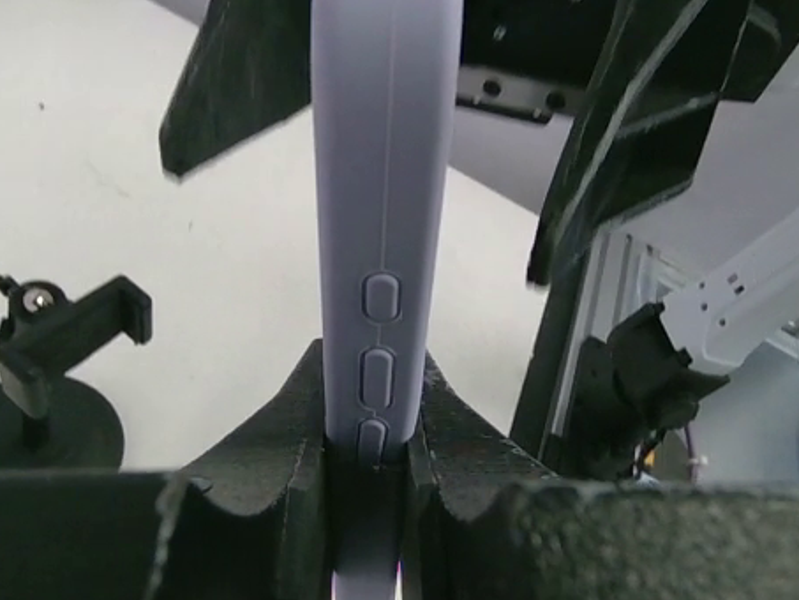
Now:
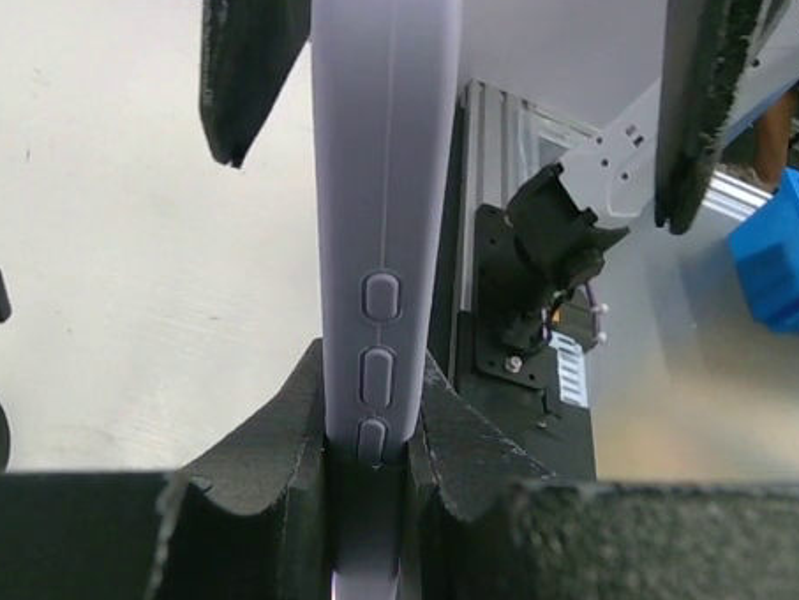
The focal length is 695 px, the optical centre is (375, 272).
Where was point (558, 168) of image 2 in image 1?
[659, 307]
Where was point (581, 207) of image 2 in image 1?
[677, 347]
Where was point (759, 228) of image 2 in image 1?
out of view
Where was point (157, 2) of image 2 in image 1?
hidden
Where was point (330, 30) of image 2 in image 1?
moved
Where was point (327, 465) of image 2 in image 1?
on the gripper
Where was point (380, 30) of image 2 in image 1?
moved
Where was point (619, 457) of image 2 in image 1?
out of view
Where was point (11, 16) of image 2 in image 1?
hidden
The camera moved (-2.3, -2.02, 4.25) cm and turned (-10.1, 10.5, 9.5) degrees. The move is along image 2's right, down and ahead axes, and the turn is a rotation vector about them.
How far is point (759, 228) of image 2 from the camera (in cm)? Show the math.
In image 1: out of view, so can't triangulate
Depth ≈ 81.2 cm
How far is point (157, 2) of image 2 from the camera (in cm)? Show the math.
In image 1: hidden, so can't triangulate
Depth ≈ 70.6 cm
